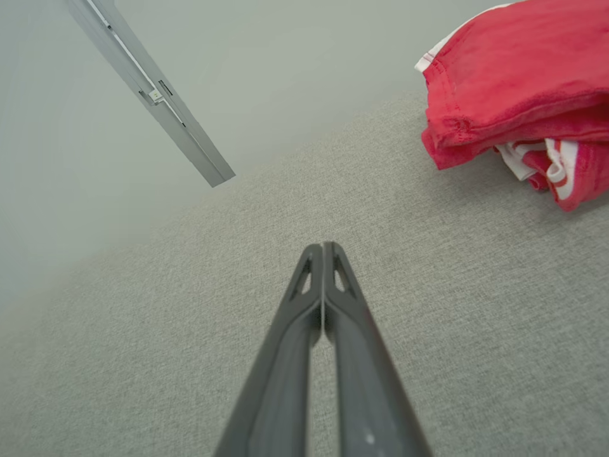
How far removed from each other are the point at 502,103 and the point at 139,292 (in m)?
0.341

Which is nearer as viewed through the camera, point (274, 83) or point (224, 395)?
point (224, 395)

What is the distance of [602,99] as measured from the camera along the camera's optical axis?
13.5 centimetres

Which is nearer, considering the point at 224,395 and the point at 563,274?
the point at 563,274

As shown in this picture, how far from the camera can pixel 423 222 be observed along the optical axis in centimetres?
21.3

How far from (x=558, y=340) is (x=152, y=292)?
31.6 cm

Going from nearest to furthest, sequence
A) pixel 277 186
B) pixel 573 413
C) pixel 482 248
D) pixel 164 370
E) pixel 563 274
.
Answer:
pixel 573 413 → pixel 563 274 → pixel 482 248 → pixel 164 370 → pixel 277 186

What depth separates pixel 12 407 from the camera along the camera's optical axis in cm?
29.2

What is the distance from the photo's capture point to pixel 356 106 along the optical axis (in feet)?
2.249

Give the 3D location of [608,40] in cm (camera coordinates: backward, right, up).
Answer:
(-16.3, 17.2, 10.6)

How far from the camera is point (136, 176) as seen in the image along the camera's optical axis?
76.2 cm

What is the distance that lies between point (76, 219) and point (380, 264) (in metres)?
0.898

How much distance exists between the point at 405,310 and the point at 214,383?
12.9 cm

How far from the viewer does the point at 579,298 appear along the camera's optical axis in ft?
0.464

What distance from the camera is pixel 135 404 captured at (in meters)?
0.219

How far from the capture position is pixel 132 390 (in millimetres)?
230

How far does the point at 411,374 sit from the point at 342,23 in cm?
64.3

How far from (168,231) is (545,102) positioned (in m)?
0.389

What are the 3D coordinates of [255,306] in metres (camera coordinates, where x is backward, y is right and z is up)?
(-0.229, -0.036, -0.057)

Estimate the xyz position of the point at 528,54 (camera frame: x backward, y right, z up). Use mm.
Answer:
(-181, 136, 105)

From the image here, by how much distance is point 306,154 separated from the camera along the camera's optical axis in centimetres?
38.4

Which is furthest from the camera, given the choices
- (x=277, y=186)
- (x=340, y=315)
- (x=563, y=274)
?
(x=277, y=186)

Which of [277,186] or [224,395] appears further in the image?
[277,186]
